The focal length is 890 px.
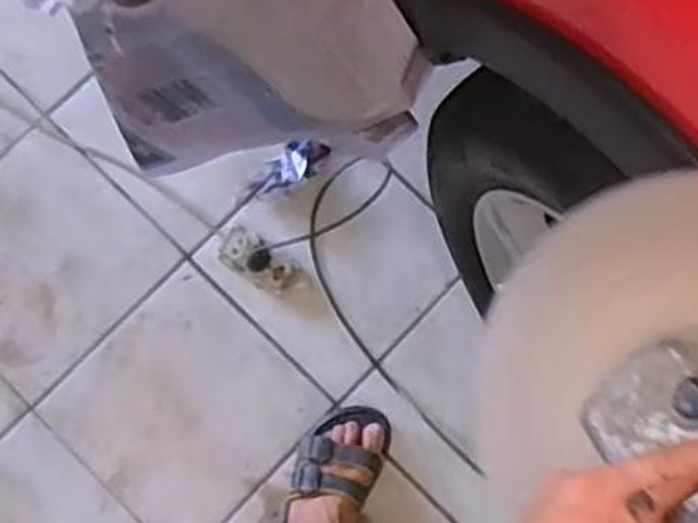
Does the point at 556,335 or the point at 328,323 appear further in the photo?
the point at 328,323

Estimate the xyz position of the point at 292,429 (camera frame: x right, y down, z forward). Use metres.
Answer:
(-0.079, 0.233, 1.230)

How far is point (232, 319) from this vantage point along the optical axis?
125.2cm

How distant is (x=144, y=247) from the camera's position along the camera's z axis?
4.160 ft

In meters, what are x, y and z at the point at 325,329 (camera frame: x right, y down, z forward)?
(-0.034, 0.096, 1.255)

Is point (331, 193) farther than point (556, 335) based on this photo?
Yes

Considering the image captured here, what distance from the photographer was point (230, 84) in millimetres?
806

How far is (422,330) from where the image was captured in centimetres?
125.5

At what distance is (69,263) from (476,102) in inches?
27.50

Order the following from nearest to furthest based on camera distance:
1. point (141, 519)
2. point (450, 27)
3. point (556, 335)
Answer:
point (556, 335), point (450, 27), point (141, 519)

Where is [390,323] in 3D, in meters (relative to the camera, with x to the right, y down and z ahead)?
(0.059, 0.088, 1.259)

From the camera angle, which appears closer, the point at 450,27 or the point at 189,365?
the point at 450,27

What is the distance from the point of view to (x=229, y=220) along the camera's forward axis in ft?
4.147

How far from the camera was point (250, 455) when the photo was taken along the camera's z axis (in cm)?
123.1

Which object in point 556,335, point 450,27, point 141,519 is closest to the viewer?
point 556,335

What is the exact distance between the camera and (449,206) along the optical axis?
42.43 inches

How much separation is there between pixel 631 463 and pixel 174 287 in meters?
0.994

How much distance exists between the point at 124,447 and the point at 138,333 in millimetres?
158

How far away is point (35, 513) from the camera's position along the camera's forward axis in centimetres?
119.7

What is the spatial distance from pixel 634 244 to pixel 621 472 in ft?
0.715

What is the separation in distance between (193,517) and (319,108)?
2.138ft

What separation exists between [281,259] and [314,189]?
4.40 inches

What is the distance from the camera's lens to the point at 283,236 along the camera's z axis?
1.263m
